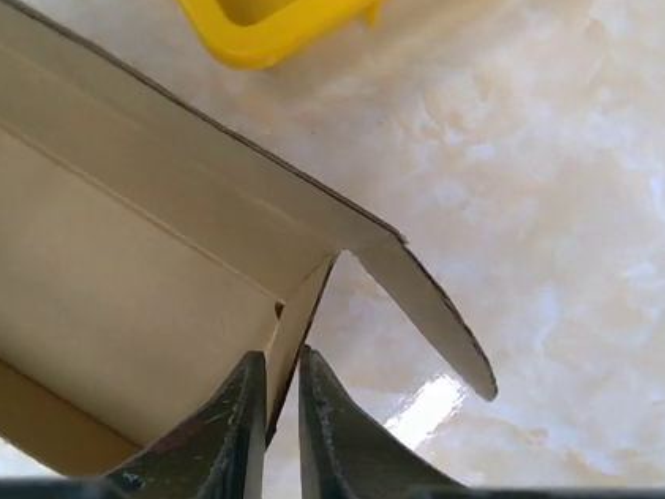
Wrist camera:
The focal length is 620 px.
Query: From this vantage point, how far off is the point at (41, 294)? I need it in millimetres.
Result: Roughly 268 mm.
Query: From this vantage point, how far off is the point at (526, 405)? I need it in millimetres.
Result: Roughly 268 mm.
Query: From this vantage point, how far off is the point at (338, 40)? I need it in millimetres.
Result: Roughly 271 mm.
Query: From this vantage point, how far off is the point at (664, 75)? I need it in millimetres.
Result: Roughly 272 mm.
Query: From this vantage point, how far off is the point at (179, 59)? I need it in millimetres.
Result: Roughly 270 mm.
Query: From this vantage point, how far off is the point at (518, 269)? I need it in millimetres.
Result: Roughly 269 mm.
